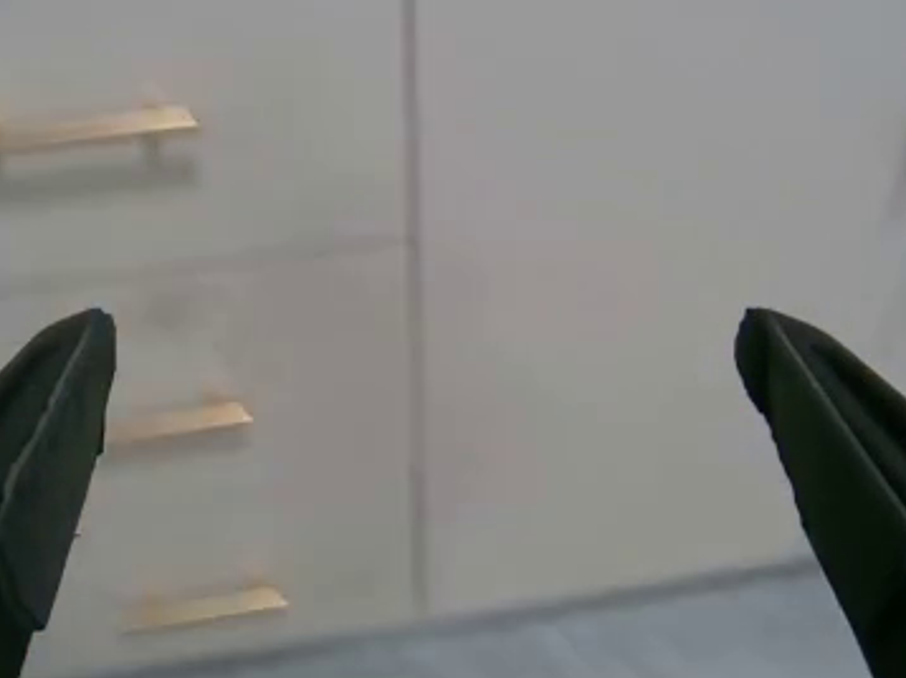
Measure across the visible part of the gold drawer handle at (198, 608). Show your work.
Real span ~ 15.1 cm
Edges: (129, 617), (284, 598)
Apparent span = sqrt((284 - 129)**2 + (617 - 598)**2) = 156 px
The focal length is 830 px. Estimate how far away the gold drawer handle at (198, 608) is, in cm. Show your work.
Depth = focal length * real span / apparent span = 830 * 15.1 / 156 = 80.3 cm
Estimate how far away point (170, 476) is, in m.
0.701
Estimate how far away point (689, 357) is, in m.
0.752
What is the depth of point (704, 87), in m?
0.586
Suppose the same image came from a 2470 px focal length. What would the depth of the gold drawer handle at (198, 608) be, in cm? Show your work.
Depth = focal length * real span / apparent span = 2470 * 15.1 / 156 = 239.1 cm
